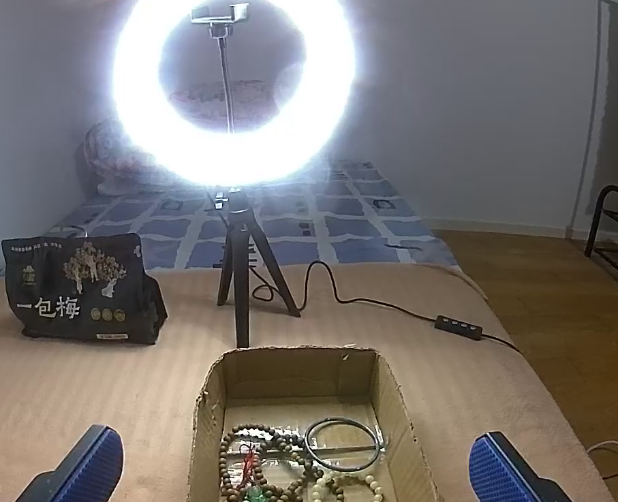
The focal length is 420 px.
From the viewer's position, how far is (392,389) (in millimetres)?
363

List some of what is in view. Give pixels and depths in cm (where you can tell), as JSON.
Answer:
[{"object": "dark bangle", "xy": [347, 444]}, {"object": "long brown wooden bead strand", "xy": [282, 487]}, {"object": "pale bead bracelet", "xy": [350, 497]}, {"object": "black snack bag", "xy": [78, 289], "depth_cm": 49.7}, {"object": "lit ring light", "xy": [234, 65]}, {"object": "open cardboard box", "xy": [289, 371], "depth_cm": 41.5}]

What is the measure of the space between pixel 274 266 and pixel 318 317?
10.0 centimetres

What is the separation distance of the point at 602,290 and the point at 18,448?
1891 mm

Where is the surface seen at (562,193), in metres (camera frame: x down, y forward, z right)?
(-0.335, 1.874, 1.306)

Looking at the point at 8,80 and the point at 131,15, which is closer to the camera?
the point at 131,15

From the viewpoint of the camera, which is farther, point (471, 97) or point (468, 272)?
point (471, 97)

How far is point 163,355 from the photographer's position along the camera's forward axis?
0.494 meters

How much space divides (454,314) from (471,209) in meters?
1.441

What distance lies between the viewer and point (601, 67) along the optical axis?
5.239 ft

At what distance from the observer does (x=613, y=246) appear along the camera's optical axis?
188.9 centimetres

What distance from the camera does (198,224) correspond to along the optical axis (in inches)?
38.24

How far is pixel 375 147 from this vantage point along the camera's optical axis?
5.780 feet

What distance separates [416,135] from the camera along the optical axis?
1.747 metres

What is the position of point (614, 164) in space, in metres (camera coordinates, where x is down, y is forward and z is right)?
(-0.529, 1.799, 1.647)

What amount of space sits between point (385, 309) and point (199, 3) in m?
0.484

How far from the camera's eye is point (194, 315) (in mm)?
587

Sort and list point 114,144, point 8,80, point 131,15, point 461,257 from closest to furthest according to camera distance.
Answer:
point 131,15 → point 8,80 → point 114,144 → point 461,257
